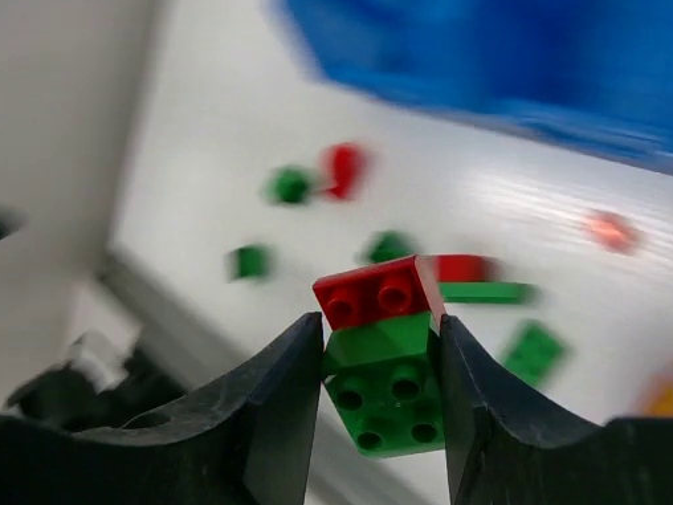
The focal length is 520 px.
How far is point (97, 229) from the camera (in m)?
0.771
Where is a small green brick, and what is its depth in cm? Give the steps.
Position in the image: (535, 351)
Edges: (514, 339), (551, 369)
Apparent size = sqrt((551 - 514)^2 + (369 - 339)^2) = 48 px
True size: about 3.0 cm
Distance from the camera = focal length * true size / apparent size = 520 * 3.0 / 48 = 32.5 cm
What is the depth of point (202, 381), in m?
0.574
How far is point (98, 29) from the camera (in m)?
0.687
